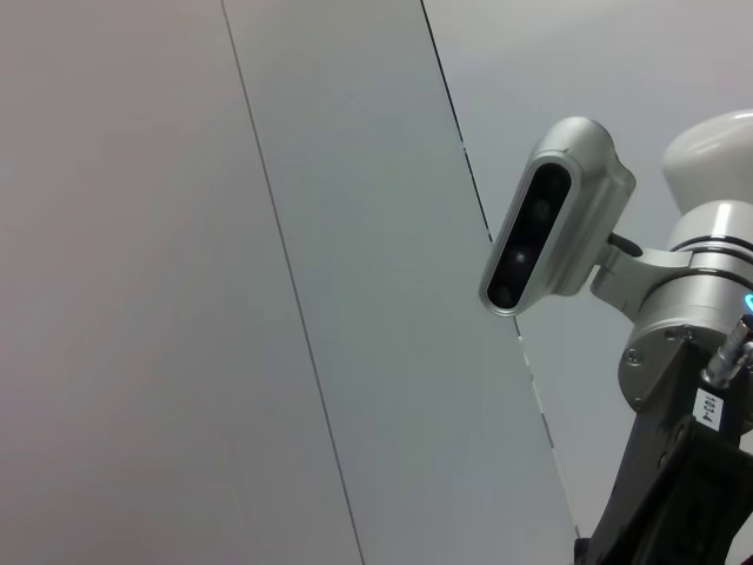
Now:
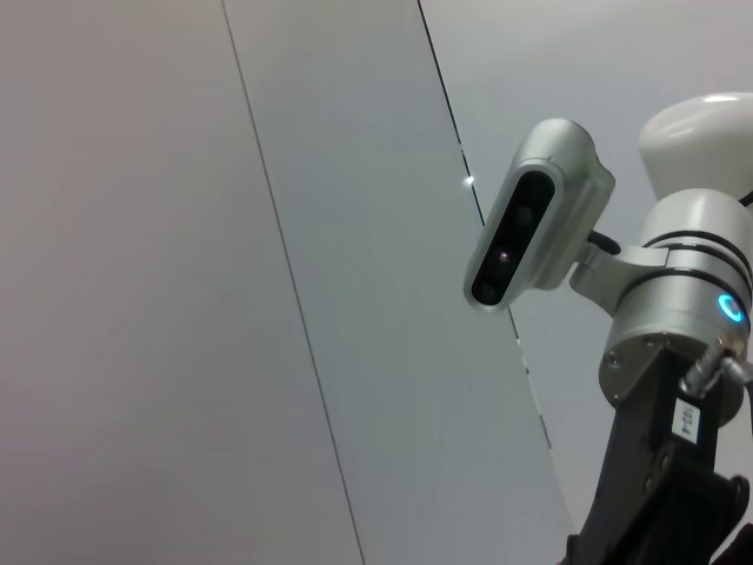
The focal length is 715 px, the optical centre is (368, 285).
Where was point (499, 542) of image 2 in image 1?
[503, 546]
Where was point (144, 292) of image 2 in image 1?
[137, 292]
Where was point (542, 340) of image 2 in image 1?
[546, 340]
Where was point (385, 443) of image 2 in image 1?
[386, 445]
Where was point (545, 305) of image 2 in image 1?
[548, 304]
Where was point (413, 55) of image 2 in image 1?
[414, 51]
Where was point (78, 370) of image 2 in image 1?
[68, 372]
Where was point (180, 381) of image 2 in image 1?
[175, 384]
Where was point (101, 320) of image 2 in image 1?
[93, 321]
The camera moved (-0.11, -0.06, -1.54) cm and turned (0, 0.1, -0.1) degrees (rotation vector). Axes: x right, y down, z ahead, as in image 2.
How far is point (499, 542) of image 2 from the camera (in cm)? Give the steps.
In image 1: (503, 546)
Lens distortion: small
With the camera's turn undone = (503, 546) rotated by (0, -0.1, 0.1) degrees = (501, 546)
Shift in y = 546 − 542 = 4 px, too small to triangulate
Depth ≈ 79.9 cm
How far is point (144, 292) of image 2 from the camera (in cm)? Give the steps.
In image 1: (137, 292)
Lens distortion: small
With the camera's turn undone = (137, 292) rotated by (0, -0.1, 0.1) degrees = (136, 292)
Shift in x = 136 − 144 = -8 px, too small to triangulate
Depth ≈ 53.2 cm
